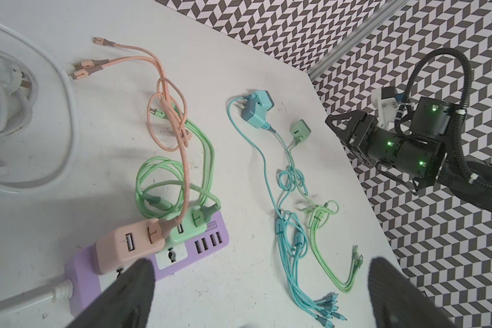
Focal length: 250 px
Operator: Is pulling the plug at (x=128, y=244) to the right in the photo a way to move it away from the purple power strip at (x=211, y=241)?
1) no
2) yes
Robot: 1)
Operator: Working left-to-right across the frame, which of the plug and the purple power strip gets handled last, the purple power strip or the plug?
1) the plug
2) the purple power strip
Robot: 2)
